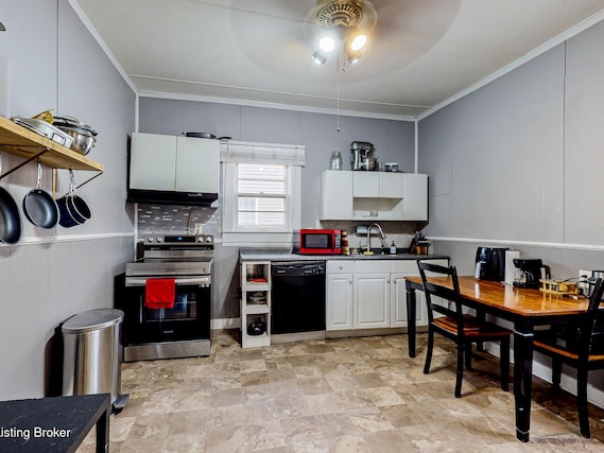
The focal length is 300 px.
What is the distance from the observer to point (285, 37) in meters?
2.54

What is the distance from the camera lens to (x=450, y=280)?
108 inches

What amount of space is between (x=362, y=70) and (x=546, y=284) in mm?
2526

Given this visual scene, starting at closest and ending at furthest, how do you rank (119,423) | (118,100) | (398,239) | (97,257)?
1. (119,423)
2. (97,257)
3. (118,100)
4. (398,239)

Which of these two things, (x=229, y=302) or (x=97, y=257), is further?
(x=229, y=302)

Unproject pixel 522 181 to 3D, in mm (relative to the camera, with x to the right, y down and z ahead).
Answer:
(2077, -419, 2892)

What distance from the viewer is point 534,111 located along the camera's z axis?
2772 mm

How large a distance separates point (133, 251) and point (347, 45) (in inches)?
122

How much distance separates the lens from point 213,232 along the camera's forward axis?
3740 millimetres

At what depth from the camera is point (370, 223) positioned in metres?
4.23

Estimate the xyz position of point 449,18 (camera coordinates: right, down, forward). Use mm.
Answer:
(1126, -1593, 2328)

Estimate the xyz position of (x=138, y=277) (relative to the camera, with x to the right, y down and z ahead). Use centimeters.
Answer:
(-156, 49, 278)

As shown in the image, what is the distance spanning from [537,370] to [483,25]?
2986mm

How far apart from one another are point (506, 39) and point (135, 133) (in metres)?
3.67

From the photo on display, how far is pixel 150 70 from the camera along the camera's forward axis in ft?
10.1

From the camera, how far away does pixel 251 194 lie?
3.85 metres

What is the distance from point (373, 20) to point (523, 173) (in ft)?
6.53

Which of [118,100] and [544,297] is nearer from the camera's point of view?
[544,297]

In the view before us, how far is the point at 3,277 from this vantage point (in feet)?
4.72

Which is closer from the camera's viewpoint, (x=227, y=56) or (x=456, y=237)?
(x=227, y=56)

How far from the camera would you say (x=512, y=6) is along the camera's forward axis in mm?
2216

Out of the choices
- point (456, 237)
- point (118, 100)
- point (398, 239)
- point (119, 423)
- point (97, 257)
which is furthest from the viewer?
point (398, 239)

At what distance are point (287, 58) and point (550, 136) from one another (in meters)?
2.43
